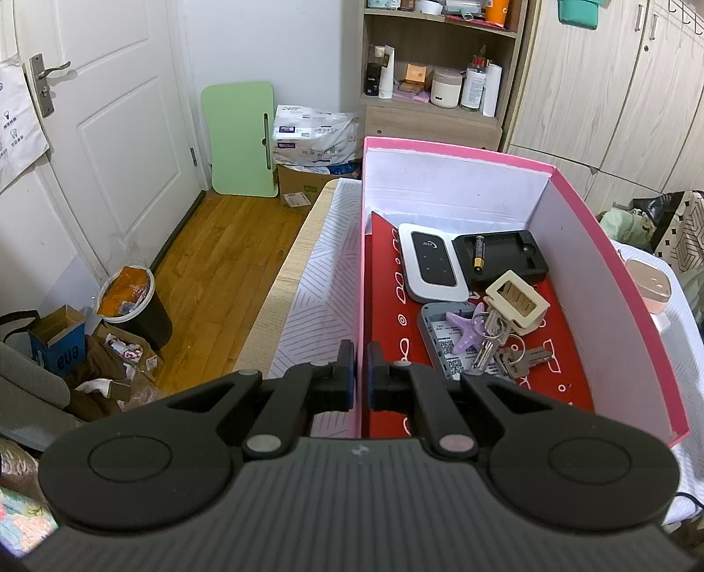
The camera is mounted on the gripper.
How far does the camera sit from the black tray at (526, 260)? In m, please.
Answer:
It's 0.310 m away.
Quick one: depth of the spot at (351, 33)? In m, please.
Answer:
Roughly 1.035 m.
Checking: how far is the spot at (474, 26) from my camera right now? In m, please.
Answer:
0.727 m.
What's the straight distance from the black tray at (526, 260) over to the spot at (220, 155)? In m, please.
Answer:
Looks like 1.507 m.
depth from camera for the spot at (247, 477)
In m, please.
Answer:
About 0.049 m from the camera.
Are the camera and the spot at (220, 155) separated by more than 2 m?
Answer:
No.
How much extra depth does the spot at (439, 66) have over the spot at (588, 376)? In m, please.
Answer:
Approximately 0.814 m.
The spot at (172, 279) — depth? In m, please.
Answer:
About 1.189 m from the camera.
